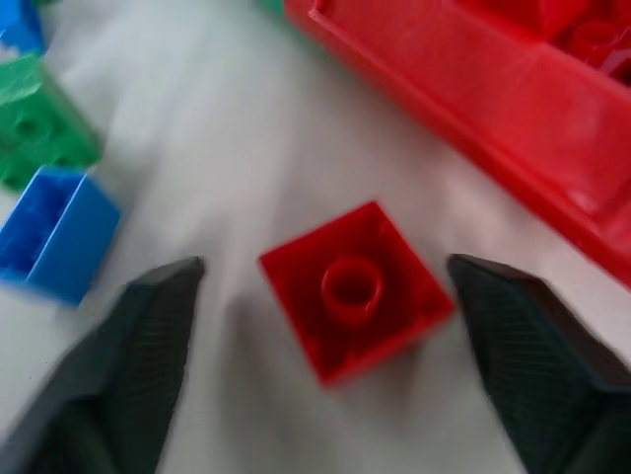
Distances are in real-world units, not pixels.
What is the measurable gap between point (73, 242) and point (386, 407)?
95 millimetres

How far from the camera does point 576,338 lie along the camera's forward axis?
0.203ft

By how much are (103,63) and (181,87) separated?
0.144ft

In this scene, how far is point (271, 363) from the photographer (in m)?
0.10

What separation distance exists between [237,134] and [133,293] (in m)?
0.09

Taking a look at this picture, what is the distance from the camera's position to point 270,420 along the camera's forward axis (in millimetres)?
94

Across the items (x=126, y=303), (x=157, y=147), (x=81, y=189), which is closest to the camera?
(x=126, y=303)

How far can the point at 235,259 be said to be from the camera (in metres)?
0.12

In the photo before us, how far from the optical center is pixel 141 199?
0.443 ft

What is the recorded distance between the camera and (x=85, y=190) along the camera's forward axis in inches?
4.33

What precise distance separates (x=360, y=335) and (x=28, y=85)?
121mm

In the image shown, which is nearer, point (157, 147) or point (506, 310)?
point (506, 310)

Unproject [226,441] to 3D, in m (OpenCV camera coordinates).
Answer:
(-0.020, 0.049, 0.092)

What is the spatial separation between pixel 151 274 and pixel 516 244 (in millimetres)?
95

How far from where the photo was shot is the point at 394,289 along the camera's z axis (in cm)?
9.9

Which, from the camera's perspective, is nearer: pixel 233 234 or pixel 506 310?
pixel 506 310

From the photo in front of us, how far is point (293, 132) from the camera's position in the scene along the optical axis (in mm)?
140

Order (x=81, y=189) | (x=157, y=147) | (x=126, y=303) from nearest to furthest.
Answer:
1. (x=126, y=303)
2. (x=81, y=189)
3. (x=157, y=147)

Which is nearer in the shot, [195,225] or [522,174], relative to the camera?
[522,174]

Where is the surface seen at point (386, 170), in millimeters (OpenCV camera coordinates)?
(25, -21, 127)

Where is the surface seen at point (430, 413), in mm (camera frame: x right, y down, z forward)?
(28, 41, 89)

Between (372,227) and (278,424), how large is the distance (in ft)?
0.17

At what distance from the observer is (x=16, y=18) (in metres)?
0.16
